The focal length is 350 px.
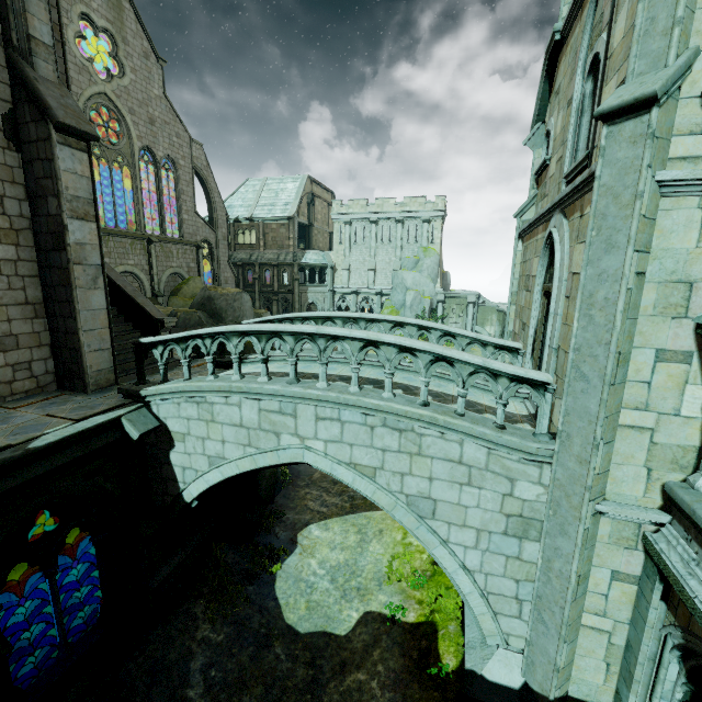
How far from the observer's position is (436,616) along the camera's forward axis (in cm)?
916

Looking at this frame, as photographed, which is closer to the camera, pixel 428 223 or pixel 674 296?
pixel 674 296

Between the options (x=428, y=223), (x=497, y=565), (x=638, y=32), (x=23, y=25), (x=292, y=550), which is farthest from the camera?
(x=428, y=223)

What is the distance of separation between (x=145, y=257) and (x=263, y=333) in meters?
27.4

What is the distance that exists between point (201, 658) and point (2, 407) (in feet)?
23.9

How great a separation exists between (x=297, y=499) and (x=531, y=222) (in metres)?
13.0

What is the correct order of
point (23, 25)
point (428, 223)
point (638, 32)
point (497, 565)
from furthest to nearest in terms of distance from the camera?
point (428, 223) > point (23, 25) > point (497, 565) > point (638, 32)

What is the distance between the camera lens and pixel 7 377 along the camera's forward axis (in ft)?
26.1

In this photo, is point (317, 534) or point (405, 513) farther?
point (317, 534)

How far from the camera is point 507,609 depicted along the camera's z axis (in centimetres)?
663

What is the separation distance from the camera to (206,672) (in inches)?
314

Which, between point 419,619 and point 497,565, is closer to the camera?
point 497,565

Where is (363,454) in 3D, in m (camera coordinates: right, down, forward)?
(0.25, 2.04, 6.91)

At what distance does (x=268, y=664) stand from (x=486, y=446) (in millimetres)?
7656

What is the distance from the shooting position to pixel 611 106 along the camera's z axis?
14.3ft

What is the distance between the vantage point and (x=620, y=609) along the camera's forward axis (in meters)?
5.77

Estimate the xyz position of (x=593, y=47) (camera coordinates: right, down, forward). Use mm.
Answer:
(4807, -6001, 6945)

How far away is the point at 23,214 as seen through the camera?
8008mm

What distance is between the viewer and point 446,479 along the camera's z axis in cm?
651

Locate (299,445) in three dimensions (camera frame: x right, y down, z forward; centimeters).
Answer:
(-105, 196, 723)

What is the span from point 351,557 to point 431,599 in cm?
297

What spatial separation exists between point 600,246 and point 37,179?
1113cm

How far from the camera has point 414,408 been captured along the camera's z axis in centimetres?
632
